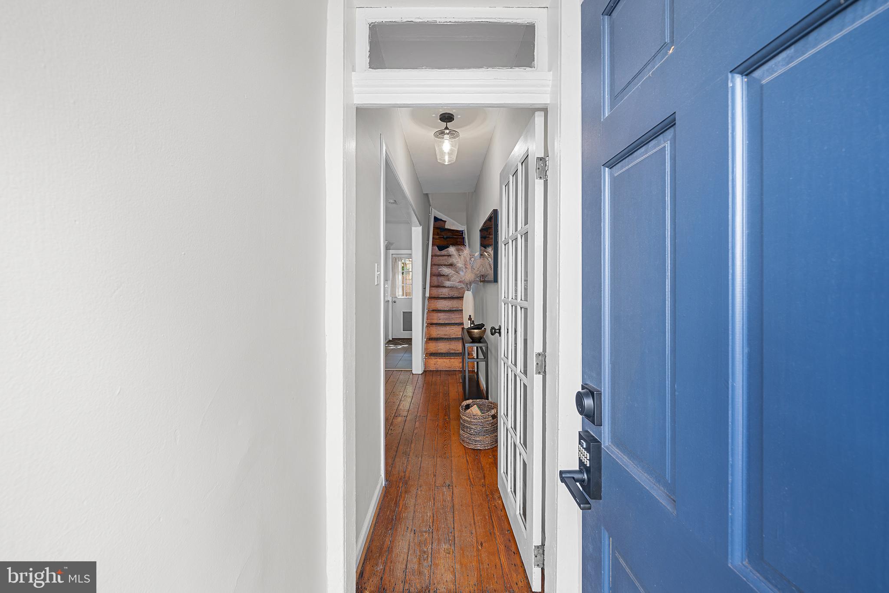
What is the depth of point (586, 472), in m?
0.595
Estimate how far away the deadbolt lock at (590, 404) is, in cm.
67.1
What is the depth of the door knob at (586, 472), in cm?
62.9
